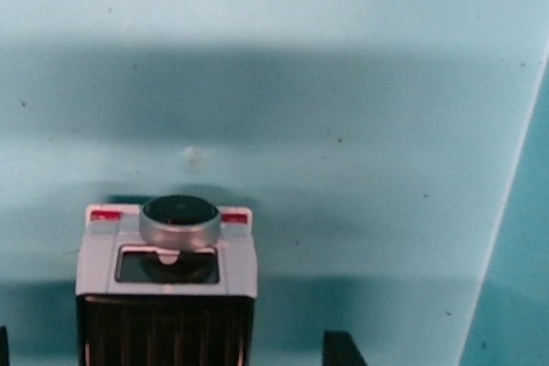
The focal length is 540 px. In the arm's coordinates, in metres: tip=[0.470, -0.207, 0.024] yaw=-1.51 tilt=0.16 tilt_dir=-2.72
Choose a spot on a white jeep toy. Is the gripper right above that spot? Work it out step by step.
White jeep toy: pixel (168, 330)
Where the gripper would land: (170, 345)
Gap right in the image ≈ -0.001 m
Gap up in the image ≈ 0.024 m
Image right, in the arm's axes = (cos(yaw), sin(yaw)) = (cos(-1.51), sin(-1.51)) = (0.061, -0.998)
Image up, in the arm's axes = (-sin(yaw), cos(yaw)) = (0.998, 0.061)
Move = gap right × image right + gap up × image up = -0.001 × (0.061, -0.998) + 0.024 × (0.998, 0.061) = (0.024, 0.002) m
Target = tip + move = (0.470, -0.207) + (0.024, 0.002) = (0.494, -0.205) m
Length of the move = √(0.024² + 0.002²) = 0.024 m
Lined up (within 0.02 m)? 0.024 ≥ 0.02, so no
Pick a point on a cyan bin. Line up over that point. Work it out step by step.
Cyan bin: pixel (176, 21)
Where the gripper would land: (170, 345)
Gap right in the image ≈ 0.004 m
Gap up in the image ≈ 0.095 m
Image right, in the arm's axes = (cos(yaw), sin(yaw)) = (cos(-1.51), sin(-1.51)) = (0.061, -0.998)
Image up, in the arm's axes = (-sin(yaw), cos(yaw)) = (0.998, 0.061)
Move = gap right × image right + gap up × image up = 0.004 × (0.061, -0.998) + 0.095 × (0.998, 0.061) = (0.095, 0.002) m
Target = tip + move = (0.470, -0.207) + (0.095, 0.002) = (0.565, -0.205) m
Length of the move = √(0.095² + 0.002²) = 0.095 m
Lined up before the move (within 0.02 m)? 0.095 ≥ 0.02, so no
